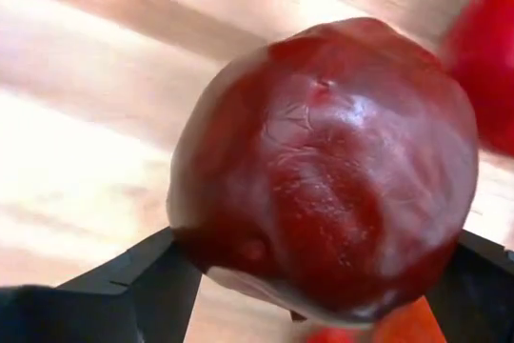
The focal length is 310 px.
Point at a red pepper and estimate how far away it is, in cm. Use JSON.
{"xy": [325, 172], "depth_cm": 6.3}
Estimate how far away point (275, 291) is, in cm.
6.7
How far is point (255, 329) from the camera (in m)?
0.149
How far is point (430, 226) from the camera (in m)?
0.066
